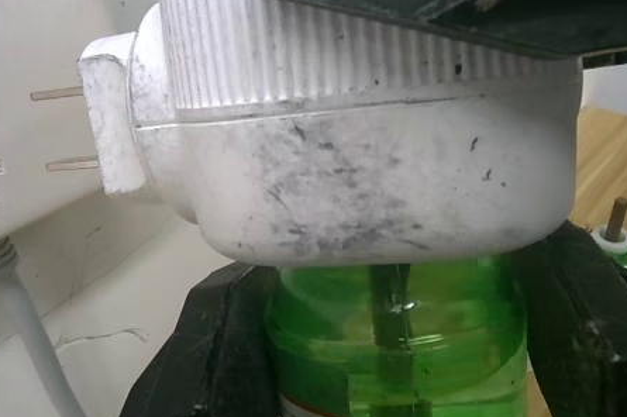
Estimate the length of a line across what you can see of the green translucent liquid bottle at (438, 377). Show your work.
Actual span: about 3.7 cm
Edges: (279, 386), (524, 373)
Span in the image = sqrt((524 - 279)^2 + (386 - 373)^2) = 245 px
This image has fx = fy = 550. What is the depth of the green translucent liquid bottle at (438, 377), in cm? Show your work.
Depth = focal length * actual span / span in the image = 550 * 3.7 / 245 = 8.3 cm
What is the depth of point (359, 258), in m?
0.063
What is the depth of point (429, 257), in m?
0.062
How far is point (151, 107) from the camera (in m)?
0.071
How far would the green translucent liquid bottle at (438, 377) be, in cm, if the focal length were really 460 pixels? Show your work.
Depth = focal length * actual span / span in the image = 460 * 3.7 / 245 = 6.9 cm
